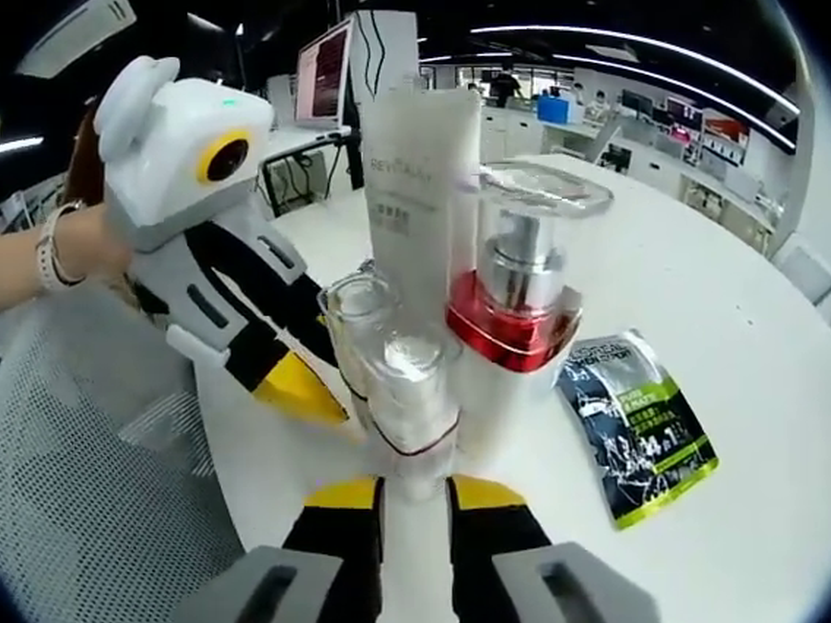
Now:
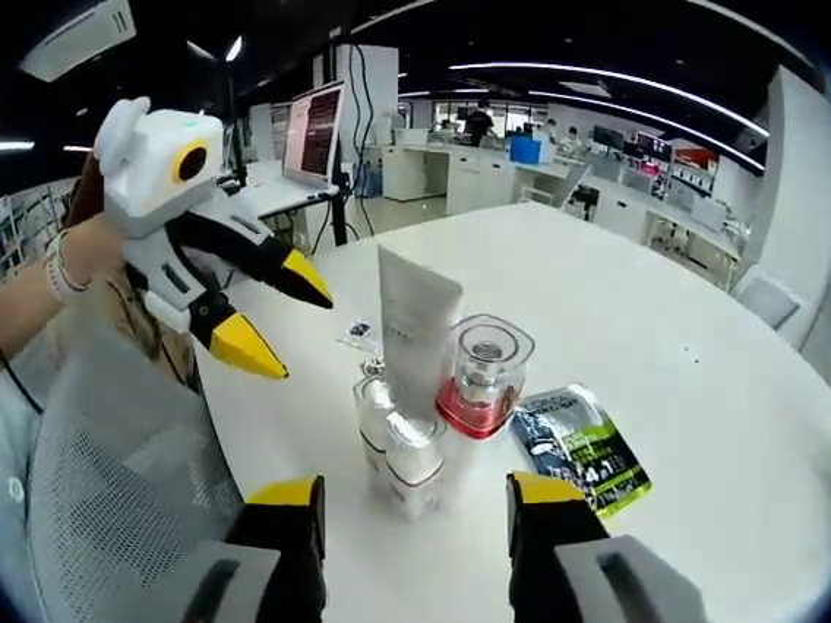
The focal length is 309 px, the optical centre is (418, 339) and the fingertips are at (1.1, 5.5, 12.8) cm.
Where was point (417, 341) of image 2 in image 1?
[418, 221]
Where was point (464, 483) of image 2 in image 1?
[496, 443]
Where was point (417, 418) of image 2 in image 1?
[414, 338]
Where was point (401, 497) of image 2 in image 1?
[399, 470]
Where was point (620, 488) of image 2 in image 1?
[684, 465]
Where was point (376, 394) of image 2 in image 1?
[353, 302]
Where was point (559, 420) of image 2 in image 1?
[612, 373]
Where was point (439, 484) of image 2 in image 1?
[454, 450]
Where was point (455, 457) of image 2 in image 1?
[480, 406]
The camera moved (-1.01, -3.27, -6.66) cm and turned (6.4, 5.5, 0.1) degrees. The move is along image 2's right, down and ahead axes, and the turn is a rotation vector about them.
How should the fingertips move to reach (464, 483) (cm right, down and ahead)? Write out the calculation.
Same point in image 1: (496, 443)
Lens distortion: small
Corrected for the turn = (496, 443) rotated by (-6.4, -5.5, -0.1) degrees = (468, 480)
Shift in x = 468 − 464 = 4 px, too small to triangulate
Depth ≈ 19.3 cm
Right of the camera ≈ 3.2 cm
Down from the camera ≈ 9.8 cm
Offset = (right, down, depth) − fingertips = (3.2, 9.8, 19.3) − (1.1, 5.5, 12.8) = (2.1, 4.3, 6.5) cm
Between the fingers? no
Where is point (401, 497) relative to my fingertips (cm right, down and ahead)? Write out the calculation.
Same point in image 1: (399, 470)
Lens distortion: small
Corrected for the turn = (399, 470) rotated by (-6.4, -5.5, -0.1) degrees = (367, 515)
Shift in x = 367 − 401 = -34 px
Pixels from centre = 367 − 418 = -51 px
Depth = (focal length × move right − pixels from centre × move ahead) / shift = (309 × (-1.01) − (-51) × (-6.66)) / (-34) = (-312.09 − 339.66) / (-34) = -651.75 / (-34) = 19.2 cm
Right of the camera ≈ -1.1 cm
Down from the camera ≈ 10.9 cm
Offset = (right, down, depth) − fingertips = (-1.1, 10.9, 19.2) − (1.1, 5.5, 12.8) = (-2.2, 5.4, 6.4) cm
Between the fingers? no
